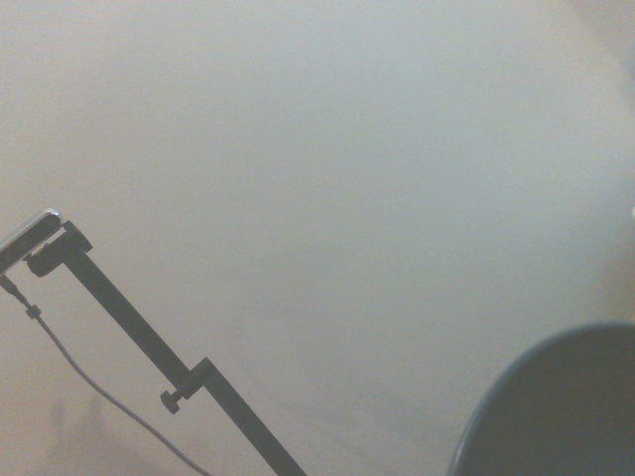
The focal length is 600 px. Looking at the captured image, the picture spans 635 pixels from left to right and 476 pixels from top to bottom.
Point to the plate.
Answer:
(566,416)

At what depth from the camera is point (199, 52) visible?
3.011 feet

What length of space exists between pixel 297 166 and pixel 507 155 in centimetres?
33.7

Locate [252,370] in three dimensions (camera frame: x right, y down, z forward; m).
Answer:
(-0.089, 0.180, 0.862)

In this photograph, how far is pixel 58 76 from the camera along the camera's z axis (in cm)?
88.7

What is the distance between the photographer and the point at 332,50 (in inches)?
37.22

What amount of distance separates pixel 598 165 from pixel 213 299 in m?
0.648

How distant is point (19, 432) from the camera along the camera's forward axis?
807 mm

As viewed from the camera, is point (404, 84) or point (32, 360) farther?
point (404, 84)

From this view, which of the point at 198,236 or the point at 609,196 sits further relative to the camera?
the point at 609,196

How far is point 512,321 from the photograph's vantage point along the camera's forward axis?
0.919 metres

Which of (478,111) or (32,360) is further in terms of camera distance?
(478,111)

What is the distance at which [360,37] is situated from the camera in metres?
0.954

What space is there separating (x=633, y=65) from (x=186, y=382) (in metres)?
0.876

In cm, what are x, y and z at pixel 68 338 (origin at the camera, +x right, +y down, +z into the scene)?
(-33.7, 12.8, 82.9)

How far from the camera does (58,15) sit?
2.954 feet

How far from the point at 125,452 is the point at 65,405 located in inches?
4.06

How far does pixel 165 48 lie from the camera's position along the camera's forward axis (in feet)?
2.992
